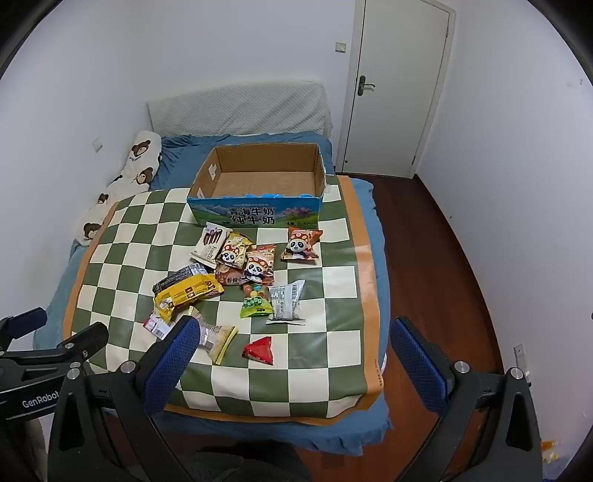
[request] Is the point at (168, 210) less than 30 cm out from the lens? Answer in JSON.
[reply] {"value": false}
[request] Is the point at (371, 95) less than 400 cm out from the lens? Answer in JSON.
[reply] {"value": true}
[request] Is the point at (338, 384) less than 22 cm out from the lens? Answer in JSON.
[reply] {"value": false}
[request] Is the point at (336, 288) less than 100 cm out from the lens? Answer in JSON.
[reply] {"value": true}
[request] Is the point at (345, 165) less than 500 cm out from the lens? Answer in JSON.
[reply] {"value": true}
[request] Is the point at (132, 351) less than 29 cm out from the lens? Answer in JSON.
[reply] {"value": false}
